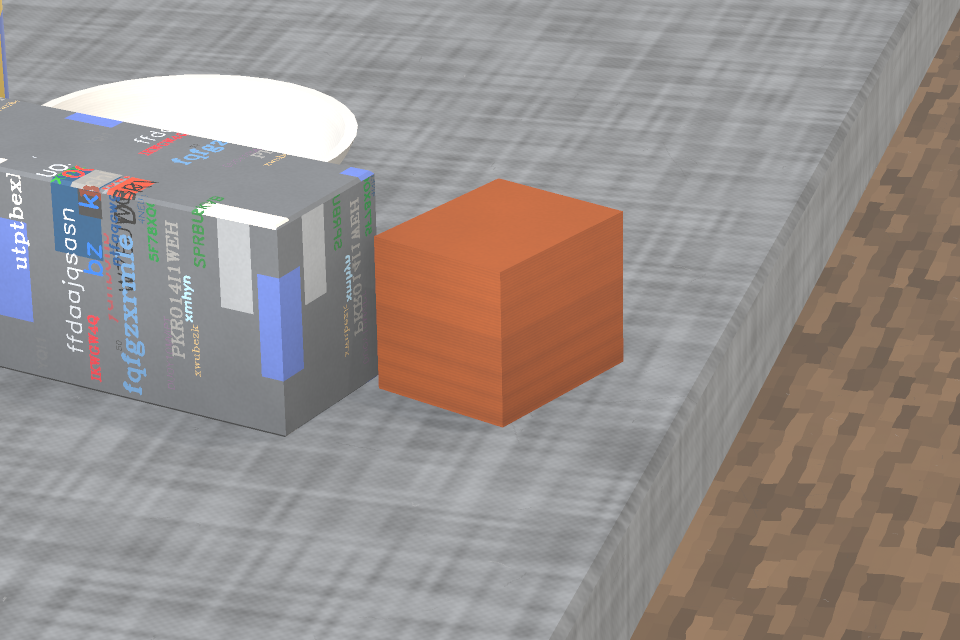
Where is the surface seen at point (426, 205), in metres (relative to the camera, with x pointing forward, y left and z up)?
(0.863, 0.013, 0.028)

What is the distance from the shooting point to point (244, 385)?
0.741 m

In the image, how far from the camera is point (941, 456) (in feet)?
9.486

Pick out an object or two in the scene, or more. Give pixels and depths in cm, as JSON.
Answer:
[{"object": "block", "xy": [499, 300], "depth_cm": 73.2}]

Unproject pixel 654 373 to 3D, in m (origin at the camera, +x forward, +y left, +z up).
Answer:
(0.768, -0.038, -0.012)

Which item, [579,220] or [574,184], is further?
[574,184]

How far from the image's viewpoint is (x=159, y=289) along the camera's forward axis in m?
0.744

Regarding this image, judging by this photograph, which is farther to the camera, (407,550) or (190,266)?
(190,266)

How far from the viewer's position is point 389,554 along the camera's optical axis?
69.0 cm

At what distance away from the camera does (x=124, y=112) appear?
886 millimetres

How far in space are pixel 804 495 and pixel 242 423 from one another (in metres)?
2.111

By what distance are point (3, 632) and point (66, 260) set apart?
0.116m

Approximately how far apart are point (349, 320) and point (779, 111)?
0.673 ft

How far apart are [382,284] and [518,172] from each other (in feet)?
0.450

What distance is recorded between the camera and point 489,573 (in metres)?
0.682

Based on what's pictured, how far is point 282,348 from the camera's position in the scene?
732 millimetres

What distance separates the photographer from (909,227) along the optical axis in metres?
3.357

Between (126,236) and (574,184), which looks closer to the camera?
(126,236)
